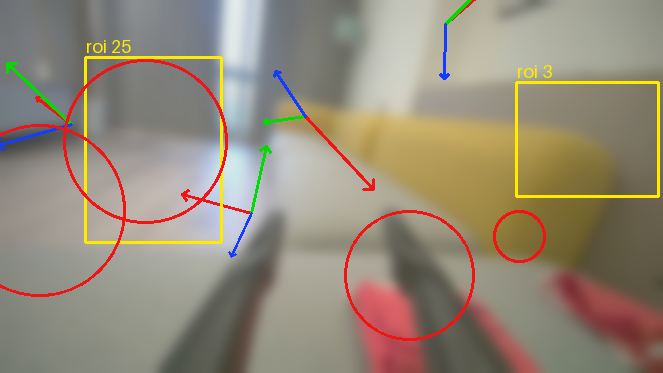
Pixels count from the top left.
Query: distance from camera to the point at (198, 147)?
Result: roughly 2.75 metres
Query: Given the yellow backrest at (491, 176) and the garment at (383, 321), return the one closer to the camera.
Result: the garment
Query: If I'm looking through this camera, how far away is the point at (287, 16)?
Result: roughly 3.10 metres
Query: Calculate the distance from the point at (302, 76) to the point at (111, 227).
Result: roughly 2.95 metres
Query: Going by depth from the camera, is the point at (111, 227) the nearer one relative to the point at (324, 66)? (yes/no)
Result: yes
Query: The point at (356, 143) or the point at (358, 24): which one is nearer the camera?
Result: the point at (356, 143)
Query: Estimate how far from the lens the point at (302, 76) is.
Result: roughly 3.35 metres
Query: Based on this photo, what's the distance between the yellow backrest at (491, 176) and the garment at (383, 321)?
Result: roughly 0.72 metres
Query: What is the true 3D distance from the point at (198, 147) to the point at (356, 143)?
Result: roughly 1.84 metres
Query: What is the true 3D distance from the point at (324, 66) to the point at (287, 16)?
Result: roughly 0.73 metres
